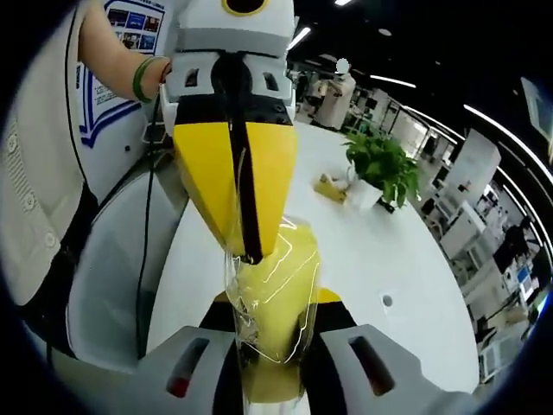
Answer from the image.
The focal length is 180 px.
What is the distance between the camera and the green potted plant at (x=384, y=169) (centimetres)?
The green potted plant at (x=384, y=169) lies at roughly 57.9 cm from the camera.
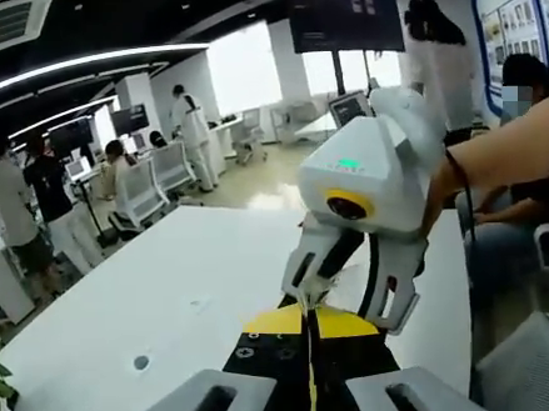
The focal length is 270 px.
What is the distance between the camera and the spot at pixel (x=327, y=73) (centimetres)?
The spot at pixel (x=327, y=73) lies at roughly 441.5 cm from the camera.
